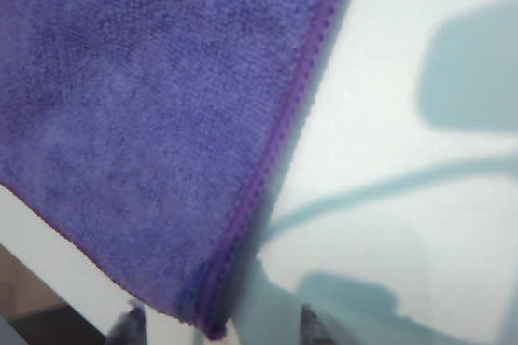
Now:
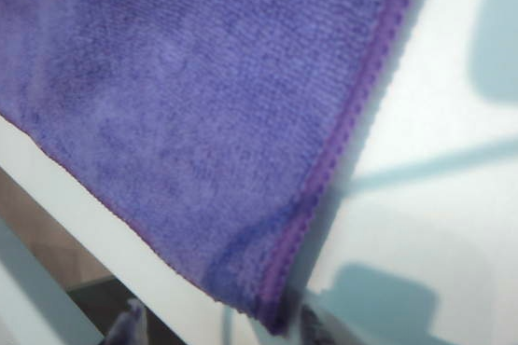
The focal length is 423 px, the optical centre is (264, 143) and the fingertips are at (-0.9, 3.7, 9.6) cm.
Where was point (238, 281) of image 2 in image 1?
[179, 291]
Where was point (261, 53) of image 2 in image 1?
[202, 87]
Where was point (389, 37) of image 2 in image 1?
[305, 78]
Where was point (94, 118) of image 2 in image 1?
[44, 143]
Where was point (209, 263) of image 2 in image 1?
[153, 276]
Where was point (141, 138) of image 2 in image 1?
[90, 162]
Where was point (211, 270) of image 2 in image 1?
[154, 283]
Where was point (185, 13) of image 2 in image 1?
[134, 49]
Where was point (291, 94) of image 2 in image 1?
[228, 123]
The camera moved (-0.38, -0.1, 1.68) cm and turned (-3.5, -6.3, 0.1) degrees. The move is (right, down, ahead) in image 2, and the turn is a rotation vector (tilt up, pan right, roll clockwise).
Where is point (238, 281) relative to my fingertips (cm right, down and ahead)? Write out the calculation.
Same point in image 1: (179, 291)
Lens distortion: small
With the camera's turn undone = (179, 291) rotated by (3.5, 6.3, -0.1) degrees = (228, 261)
Shift in y = 261 - 281 = -20 px
Pixels from centre = 261 - 143 = 118 px
Depth = (focal length · move down - pixels from centre · move ahead) / shift = (423 · (-0.1) - 118 · 1.68) / (-20) = (-42.3 - 198.24) / (-20) = -240.54 / (-20) = 12.0 cm
Right of the camera = (x - centre x) · depth / focal length = (238 - 264) · 12.0 / 423 = -0.7 cm
Down from the camera = (y - centre y) · depth / focal length = (281 - 143) · 12.0 / 423 = 3.9 cm
From the fingertips = (right, down, depth) - fingertips = (-0.7, 3.9, 12.0) - (-0.9, 3.7, 9.6) = (0.2, 0.2, 2.4) cm
Between the fingers? no
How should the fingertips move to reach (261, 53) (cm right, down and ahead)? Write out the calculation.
Same point in image 1: (202, 87)
Lens distortion: small
With the camera's turn undone = (202, 87) rotated by (3.5, 6.3, -0.1) degrees = (248, 61)
Shift in x = 248 - 261 = -13 px
Pixels from centre = 248 - 264 = -16 px
Depth = (focal length · move right - pixels from centre · move ahead) / shift = (423 · (-0.38) - (-16) · 1.68) / (-13) = (-160.74 - (-26.88)) / (-13) = -133.86 / (-13) = 10.3 cm
Right of the camera = (x - centre x) · depth / focal length = (261 - 264) · 10.3 / 423 = -0.1 cm
Down from the camera = (y - centre y) · depth / focal length = (53 - 143) · 10.3 / 423 = -2.2 cm
From the fingertips = (right, down, depth) - fingertips = (-0.1, -2.2, 10.3) - (-0.9, 3.7, 9.6) = (0.8, -5.9, 0.7) cm
Between the fingers? no
